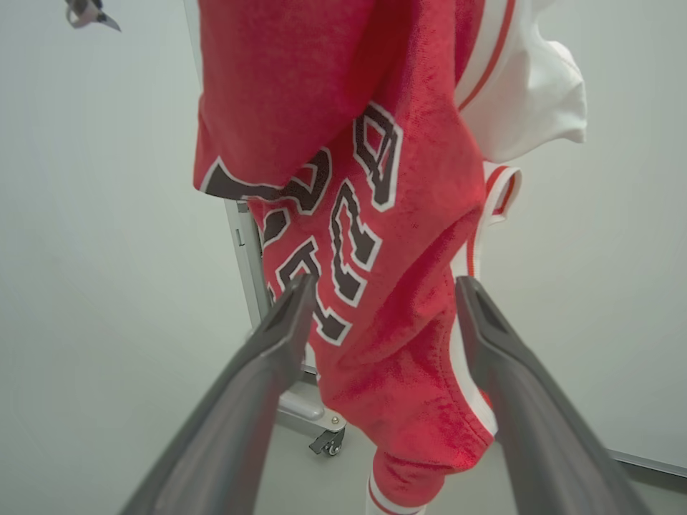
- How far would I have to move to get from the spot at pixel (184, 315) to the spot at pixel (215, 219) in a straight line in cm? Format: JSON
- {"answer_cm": 18}
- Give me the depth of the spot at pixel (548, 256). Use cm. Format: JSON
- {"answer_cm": 53}
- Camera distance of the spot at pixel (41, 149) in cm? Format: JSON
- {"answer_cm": 44}
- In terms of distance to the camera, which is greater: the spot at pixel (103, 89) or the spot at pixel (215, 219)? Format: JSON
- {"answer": "spot at pixel (215, 219)"}
